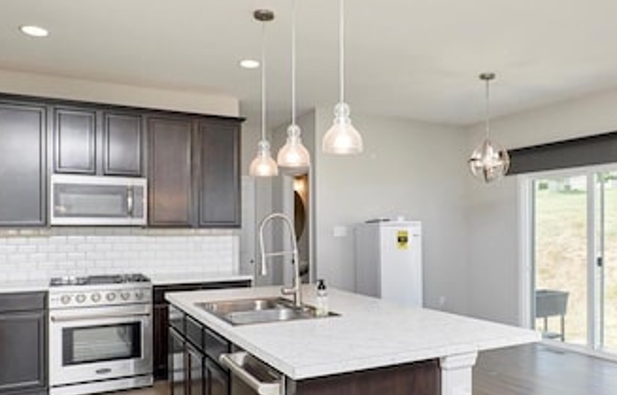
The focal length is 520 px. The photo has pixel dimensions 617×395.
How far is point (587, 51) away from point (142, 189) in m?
4.02

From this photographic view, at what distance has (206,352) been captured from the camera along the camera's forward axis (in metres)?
2.62

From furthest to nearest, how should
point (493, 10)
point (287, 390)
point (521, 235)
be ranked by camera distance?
1. point (521, 235)
2. point (493, 10)
3. point (287, 390)

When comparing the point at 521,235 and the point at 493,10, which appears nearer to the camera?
the point at 493,10

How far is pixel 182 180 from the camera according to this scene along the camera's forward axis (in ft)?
17.0

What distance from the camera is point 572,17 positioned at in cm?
345

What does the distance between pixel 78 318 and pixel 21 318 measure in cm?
41

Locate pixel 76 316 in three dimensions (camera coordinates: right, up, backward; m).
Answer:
(-1.82, -0.96, -4.26)

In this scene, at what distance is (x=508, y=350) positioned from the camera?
5.44 m

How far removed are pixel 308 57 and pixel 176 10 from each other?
121cm

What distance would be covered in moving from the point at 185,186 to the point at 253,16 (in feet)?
7.09

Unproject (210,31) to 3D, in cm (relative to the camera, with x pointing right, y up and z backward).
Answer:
(-66, 114, -380)

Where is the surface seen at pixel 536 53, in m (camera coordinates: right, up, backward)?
(1.86, 1.15, -4.16)

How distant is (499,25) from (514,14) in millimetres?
197

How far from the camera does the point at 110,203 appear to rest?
16.0 ft

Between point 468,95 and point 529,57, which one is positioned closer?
point 529,57

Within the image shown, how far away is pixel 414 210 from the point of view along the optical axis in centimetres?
667

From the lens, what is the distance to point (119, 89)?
5252 mm

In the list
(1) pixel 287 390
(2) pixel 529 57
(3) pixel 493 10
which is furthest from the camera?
(2) pixel 529 57

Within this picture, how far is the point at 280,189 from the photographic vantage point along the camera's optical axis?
736 centimetres

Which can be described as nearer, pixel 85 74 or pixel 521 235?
pixel 85 74

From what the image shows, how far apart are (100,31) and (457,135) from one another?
15.6 feet

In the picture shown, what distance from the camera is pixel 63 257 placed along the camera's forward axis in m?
4.97
